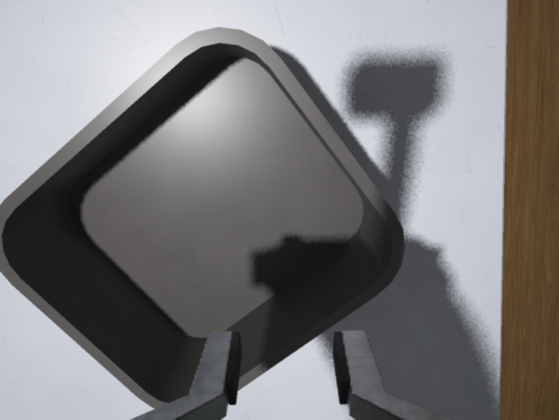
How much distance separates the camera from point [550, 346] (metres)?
1.040 m
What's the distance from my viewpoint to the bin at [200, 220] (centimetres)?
23.2 cm
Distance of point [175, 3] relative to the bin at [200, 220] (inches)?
4.6 in
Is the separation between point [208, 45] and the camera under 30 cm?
yes
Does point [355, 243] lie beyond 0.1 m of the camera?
yes
